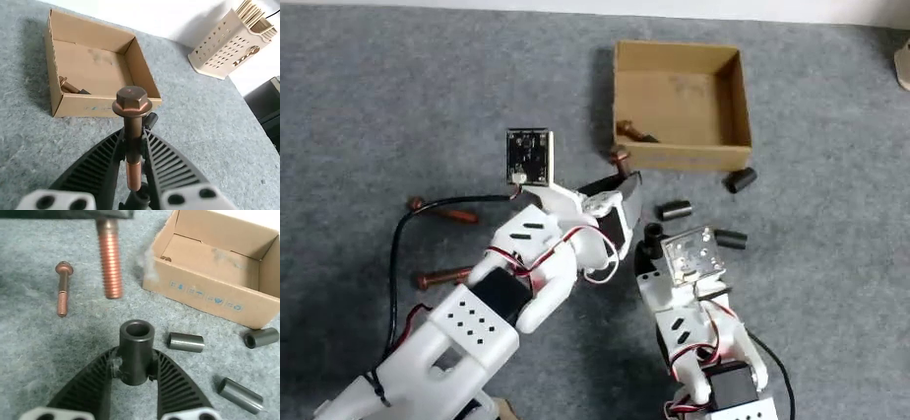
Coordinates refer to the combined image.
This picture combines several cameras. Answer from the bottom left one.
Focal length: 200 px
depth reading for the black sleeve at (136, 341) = 0.096 m.
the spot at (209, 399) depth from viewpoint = 0.184 m.
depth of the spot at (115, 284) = 0.090 m.
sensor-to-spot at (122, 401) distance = 0.172 m.
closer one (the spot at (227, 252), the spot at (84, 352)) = The spot at (84, 352).
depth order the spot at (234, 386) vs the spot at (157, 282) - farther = The spot at (157, 282).
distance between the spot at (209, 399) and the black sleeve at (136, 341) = 0.127 m.
